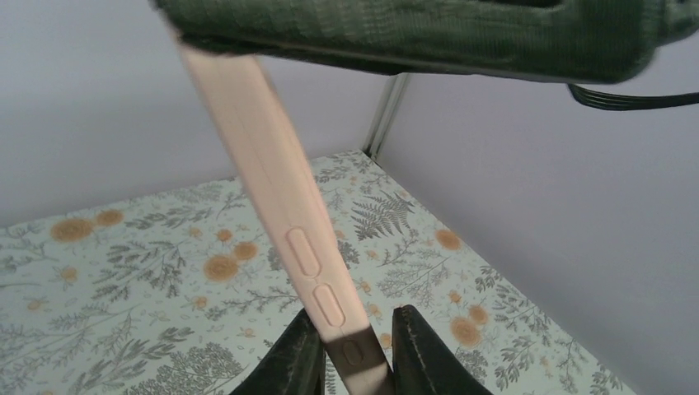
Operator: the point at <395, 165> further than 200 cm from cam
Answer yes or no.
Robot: No.
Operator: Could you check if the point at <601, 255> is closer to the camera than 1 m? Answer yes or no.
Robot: Yes.
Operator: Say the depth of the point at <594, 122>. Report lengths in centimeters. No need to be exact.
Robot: Relative to the camera, the point at <594, 122> sits at a depth of 48 cm.
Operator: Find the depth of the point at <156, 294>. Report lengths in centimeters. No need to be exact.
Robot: Seen from the camera, the point at <156, 294> lies at a depth of 39 cm.
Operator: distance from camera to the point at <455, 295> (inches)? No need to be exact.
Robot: The depth of the point at <455, 295> is 20 in.
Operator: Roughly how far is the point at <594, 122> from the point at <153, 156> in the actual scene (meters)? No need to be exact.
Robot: A straight line from the point at <594, 122> to the point at <153, 156> would be 0.60 m long.
